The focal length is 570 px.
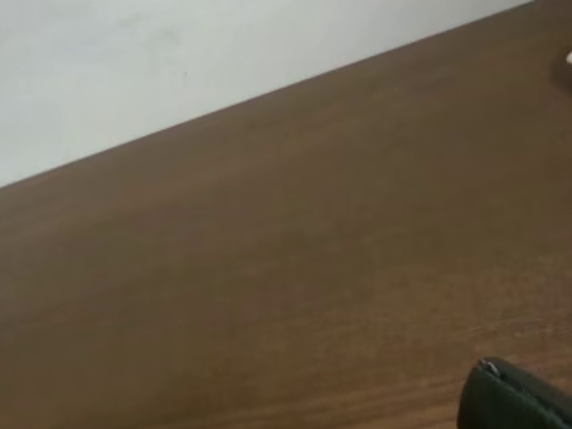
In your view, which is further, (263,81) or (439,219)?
(263,81)

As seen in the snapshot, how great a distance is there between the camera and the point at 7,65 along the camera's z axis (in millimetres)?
569

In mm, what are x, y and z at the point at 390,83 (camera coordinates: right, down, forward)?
(96, -124, 547)

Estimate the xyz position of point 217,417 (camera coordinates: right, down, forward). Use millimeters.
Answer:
(-37, 107, 305)

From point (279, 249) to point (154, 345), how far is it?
107mm

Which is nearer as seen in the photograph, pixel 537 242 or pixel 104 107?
pixel 537 242

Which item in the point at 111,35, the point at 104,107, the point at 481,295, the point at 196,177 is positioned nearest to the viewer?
the point at 481,295

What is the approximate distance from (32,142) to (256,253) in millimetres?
364

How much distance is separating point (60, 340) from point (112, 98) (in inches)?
12.02

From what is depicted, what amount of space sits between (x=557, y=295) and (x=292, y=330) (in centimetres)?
13.6

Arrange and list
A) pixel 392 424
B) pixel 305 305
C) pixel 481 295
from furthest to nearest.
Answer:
pixel 305 305, pixel 481 295, pixel 392 424

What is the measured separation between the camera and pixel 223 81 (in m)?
0.61

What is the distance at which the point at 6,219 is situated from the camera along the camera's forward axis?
573mm

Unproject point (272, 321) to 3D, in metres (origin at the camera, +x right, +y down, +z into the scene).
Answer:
(-0.010, 0.064, 0.348)

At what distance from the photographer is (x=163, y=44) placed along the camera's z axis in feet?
1.89

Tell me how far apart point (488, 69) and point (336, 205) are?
20.6 cm

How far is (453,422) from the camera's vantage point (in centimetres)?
26.9

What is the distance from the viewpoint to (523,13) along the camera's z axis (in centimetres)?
58.6

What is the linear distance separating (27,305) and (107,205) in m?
0.13

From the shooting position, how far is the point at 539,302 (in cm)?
30.8

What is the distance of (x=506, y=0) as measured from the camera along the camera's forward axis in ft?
1.95

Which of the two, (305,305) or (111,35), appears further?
(111,35)

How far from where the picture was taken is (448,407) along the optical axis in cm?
27.6
